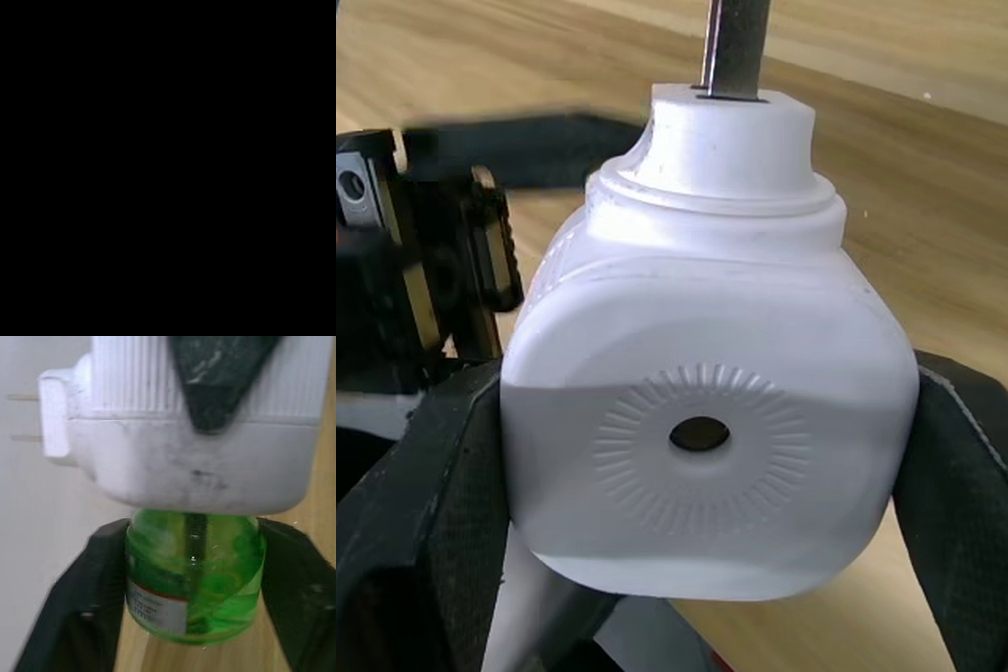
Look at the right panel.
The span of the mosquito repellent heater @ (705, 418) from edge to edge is 0.052 metres.
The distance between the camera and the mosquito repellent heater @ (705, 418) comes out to 0.084 metres.
